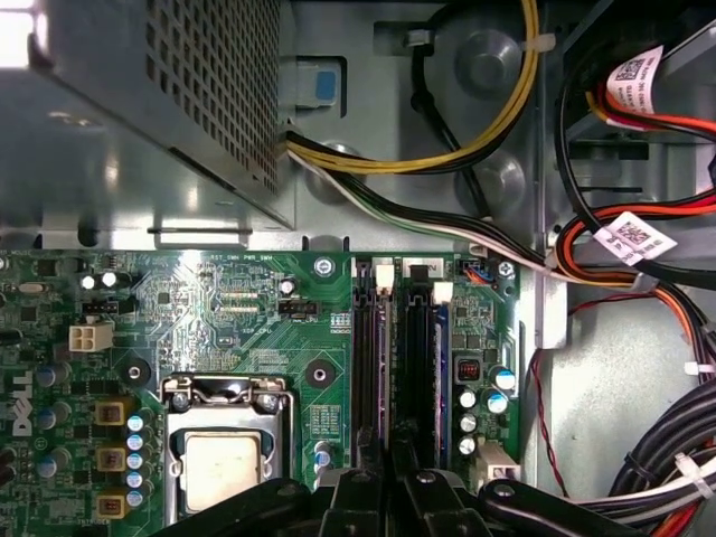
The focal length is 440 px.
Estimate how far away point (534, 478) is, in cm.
18.6
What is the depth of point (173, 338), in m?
0.178
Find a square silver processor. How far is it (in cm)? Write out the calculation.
Position in the image: (222, 459)
Opposite edges: (184, 472), (260, 472)
Size in the image = 260 - 184 = 76 px
Actual size ~ 3.0 cm
Distance = focal length * actual size / size in the image = 440 * 3.0 / 76 = 17.4 cm
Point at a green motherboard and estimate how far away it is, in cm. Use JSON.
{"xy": [101, 324], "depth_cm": 17.1}
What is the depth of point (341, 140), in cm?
18.9
